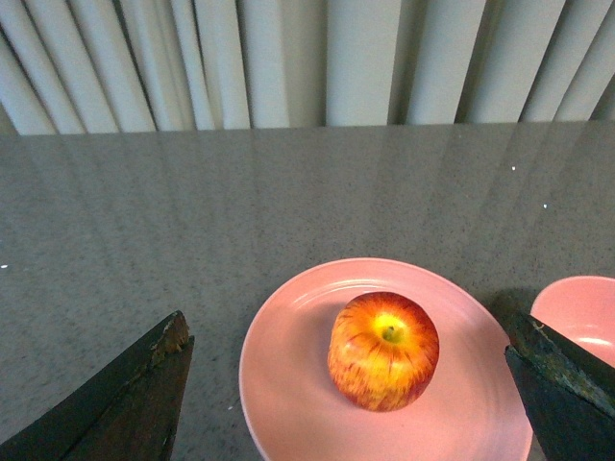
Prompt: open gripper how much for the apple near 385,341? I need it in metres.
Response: Just about 0.065 m.

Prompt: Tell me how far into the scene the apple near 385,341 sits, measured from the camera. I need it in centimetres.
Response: It's 22.7 cm away.

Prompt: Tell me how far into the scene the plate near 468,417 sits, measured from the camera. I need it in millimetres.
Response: The camera is 256 mm from the plate near 468,417.

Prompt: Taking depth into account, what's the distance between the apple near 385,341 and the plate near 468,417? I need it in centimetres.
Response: Best guess: 9.0 cm.

